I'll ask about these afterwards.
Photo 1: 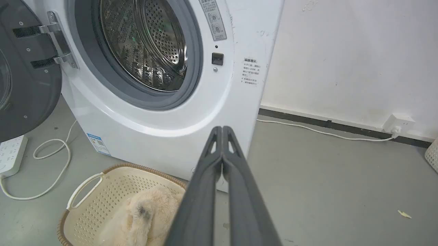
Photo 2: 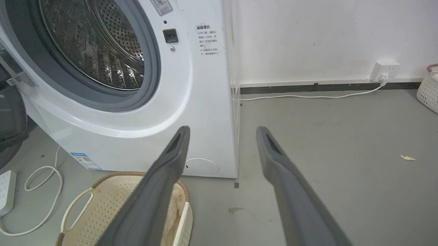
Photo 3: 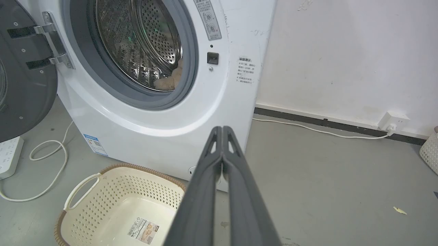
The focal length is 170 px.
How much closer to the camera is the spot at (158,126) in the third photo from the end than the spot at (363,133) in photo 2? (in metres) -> 0.158
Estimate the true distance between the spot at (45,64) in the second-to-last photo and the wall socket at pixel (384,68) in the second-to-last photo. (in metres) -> 1.240
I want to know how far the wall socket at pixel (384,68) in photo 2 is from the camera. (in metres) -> 0.733
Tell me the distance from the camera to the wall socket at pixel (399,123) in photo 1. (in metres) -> 0.749
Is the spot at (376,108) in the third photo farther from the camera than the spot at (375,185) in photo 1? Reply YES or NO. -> YES
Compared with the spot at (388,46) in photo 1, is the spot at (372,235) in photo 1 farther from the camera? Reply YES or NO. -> NO
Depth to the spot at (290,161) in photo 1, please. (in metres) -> 0.731
